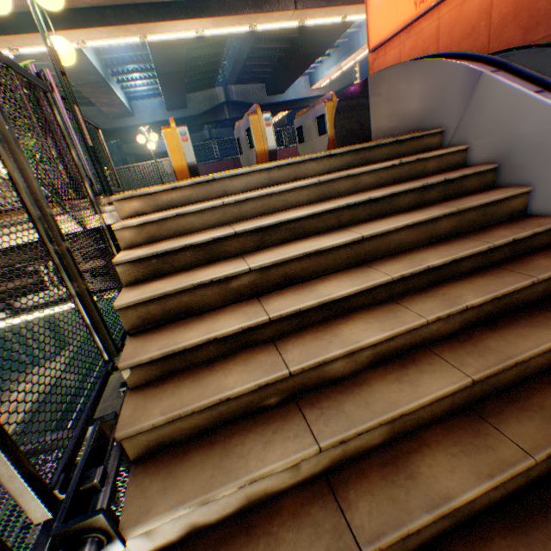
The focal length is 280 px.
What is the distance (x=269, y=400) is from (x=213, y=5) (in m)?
15.7

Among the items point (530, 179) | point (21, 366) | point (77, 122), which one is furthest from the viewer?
point (21, 366)

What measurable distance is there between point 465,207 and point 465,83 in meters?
1.63

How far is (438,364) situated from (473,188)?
89.5 inches

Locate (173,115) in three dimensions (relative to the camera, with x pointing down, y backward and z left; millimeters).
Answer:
(-17101, -29500, 10924)

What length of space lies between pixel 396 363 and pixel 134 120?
1384 inches

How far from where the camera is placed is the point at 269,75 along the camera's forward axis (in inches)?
1141

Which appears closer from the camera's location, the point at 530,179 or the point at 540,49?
the point at 530,179

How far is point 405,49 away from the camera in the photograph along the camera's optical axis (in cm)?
873

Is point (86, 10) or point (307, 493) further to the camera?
point (86, 10)

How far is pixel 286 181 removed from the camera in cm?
316

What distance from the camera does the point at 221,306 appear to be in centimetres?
223

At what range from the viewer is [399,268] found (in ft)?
7.47

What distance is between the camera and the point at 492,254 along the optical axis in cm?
243

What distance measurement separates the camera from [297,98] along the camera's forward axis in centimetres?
3250

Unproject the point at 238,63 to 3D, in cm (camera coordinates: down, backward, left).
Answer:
(-2035, -2642, 351)

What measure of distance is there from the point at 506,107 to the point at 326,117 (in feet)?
13.0

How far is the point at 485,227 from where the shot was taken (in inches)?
109

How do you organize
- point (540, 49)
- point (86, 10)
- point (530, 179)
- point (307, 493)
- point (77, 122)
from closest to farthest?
point (307, 493)
point (530, 179)
point (77, 122)
point (540, 49)
point (86, 10)

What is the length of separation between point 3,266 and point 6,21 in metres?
13.1

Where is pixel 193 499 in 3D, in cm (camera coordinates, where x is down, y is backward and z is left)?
(109, -134, 40)

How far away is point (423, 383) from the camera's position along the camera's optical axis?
1.70 metres

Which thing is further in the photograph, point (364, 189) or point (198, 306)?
point (364, 189)
